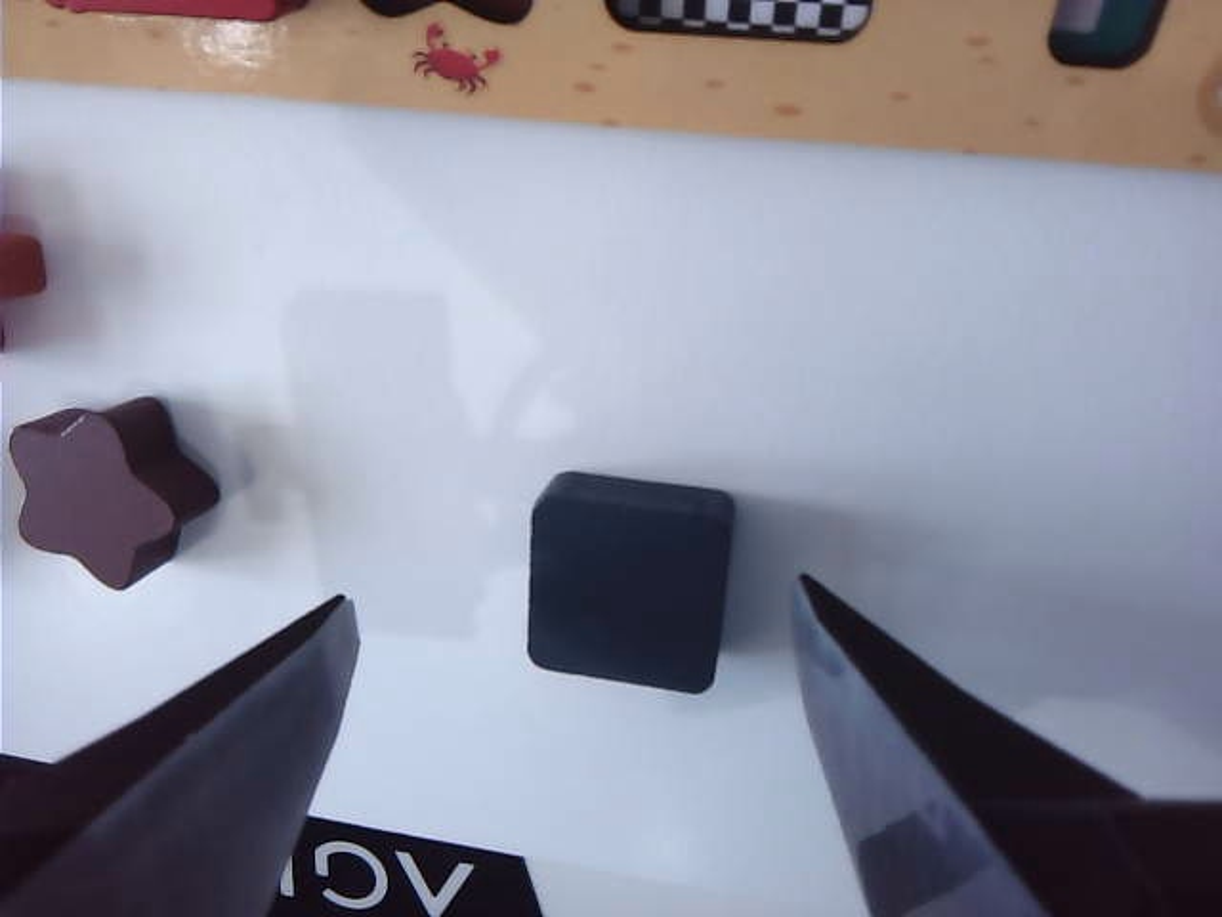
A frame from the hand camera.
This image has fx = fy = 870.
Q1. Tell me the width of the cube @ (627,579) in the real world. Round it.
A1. Just about 3 centimeters.

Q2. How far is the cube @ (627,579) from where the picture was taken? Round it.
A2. Somewhere near 14 centimeters.

